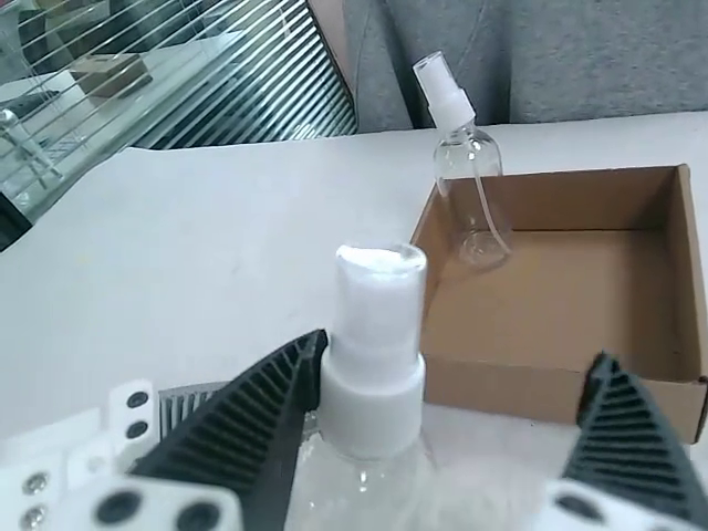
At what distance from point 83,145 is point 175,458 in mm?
892

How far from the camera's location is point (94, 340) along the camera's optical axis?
1.421ft

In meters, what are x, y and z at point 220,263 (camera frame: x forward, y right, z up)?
(0.460, -0.132, 0.002)

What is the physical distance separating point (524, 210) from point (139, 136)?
0.796 metres

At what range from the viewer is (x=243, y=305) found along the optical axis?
407mm

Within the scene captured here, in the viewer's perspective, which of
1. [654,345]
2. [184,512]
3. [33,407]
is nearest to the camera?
[184,512]

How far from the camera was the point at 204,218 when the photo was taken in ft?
1.725

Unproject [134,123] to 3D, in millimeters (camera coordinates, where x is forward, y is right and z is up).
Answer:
(917, -420, 261)

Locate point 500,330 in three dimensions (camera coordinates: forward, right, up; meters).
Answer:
(0.316, 0.087, -0.041)

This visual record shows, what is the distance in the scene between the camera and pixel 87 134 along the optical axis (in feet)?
2.766

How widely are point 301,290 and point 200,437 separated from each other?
0.317 metres

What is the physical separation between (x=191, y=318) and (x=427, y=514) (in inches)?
10.14

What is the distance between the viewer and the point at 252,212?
0.508m

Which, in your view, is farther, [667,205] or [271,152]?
[271,152]

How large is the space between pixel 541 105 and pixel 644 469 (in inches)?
19.38

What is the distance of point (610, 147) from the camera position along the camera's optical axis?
44.4 centimetres

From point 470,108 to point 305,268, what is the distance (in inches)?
7.45

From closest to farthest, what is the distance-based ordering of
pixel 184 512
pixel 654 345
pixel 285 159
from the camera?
1. pixel 184 512
2. pixel 654 345
3. pixel 285 159

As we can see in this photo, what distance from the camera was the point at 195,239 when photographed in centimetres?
50.1

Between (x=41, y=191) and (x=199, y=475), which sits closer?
(x=199, y=475)

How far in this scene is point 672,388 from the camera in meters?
0.209

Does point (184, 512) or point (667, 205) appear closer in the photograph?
point (184, 512)

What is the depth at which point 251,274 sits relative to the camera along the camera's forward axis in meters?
0.436
